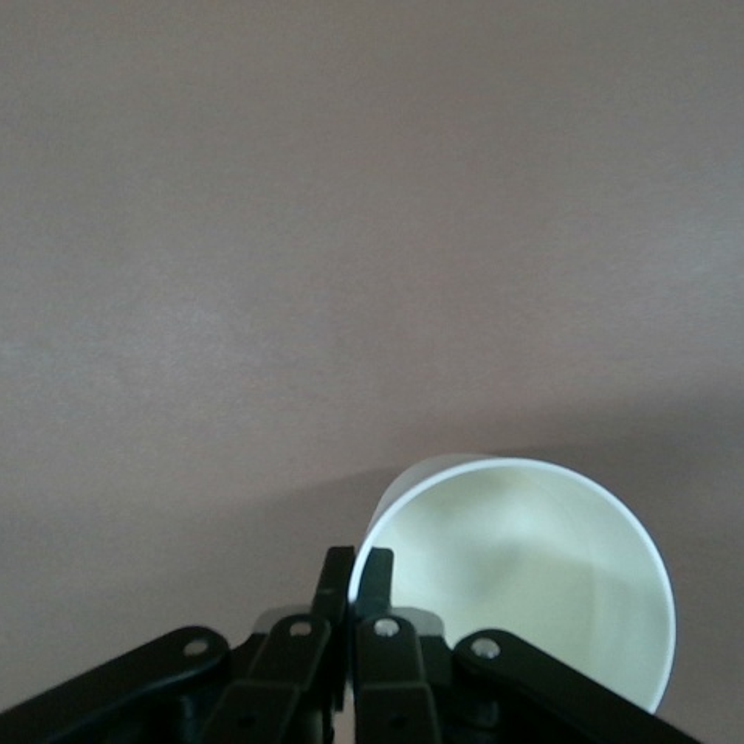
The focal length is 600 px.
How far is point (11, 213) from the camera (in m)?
0.255
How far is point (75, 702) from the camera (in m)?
0.096
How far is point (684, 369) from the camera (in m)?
0.249
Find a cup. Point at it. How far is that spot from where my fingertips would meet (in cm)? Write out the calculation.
Where the fingertips would meet: pixel (357, 605), depth ≈ 16.4 cm
Cup: pixel (512, 543), depth ≈ 20.6 cm
Forward = object depth − fingertip depth = 20.6 − 16.4 = 4.2 cm
Right of the fingertips ≈ 5.0 cm
Down from the fingertips ≈ -0.6 cm
Total distance = √(forward² + right² + down²) = √(4.2² + 5.0² + (-0.6)²) = 6.6 cm
